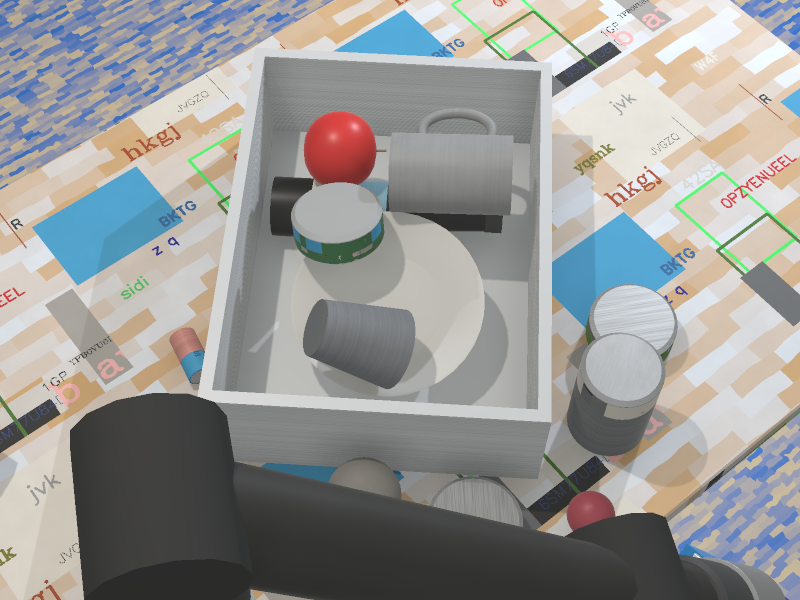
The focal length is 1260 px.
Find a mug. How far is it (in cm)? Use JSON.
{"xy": [451, 169], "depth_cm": 116.7}
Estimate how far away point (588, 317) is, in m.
1.23
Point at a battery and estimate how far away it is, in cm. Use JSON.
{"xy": [188, 353], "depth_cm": 120.1}
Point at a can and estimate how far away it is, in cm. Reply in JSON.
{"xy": [634, 316], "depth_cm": 121.4}
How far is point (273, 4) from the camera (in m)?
2.71
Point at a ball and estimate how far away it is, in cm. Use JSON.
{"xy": [588, 509], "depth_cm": 110.3}
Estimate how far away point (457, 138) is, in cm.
118.3
